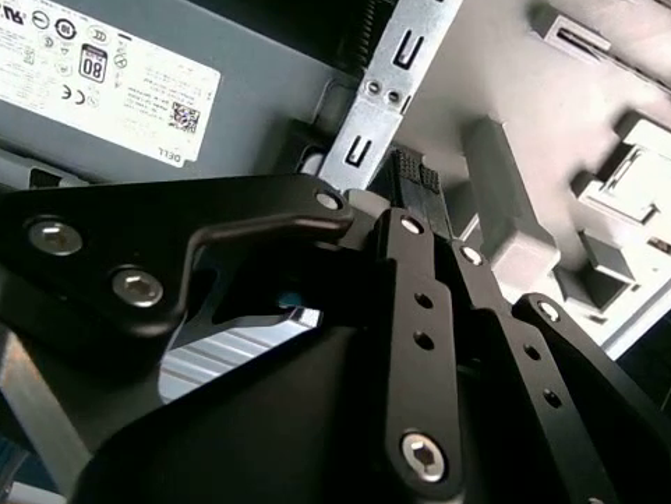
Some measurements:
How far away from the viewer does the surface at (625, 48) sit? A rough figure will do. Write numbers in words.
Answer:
Thirty-one centimetres
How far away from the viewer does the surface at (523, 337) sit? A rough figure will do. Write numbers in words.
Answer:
Ten centimetres
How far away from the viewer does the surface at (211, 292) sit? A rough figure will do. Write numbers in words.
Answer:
Ten centimetres
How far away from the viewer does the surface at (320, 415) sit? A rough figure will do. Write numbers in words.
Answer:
Seven centimetres
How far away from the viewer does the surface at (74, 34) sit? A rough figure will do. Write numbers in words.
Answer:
Nineteen centimetres
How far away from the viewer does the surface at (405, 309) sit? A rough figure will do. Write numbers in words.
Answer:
Nine centimetres
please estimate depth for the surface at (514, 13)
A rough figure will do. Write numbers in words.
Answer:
Thirty-one centimetres
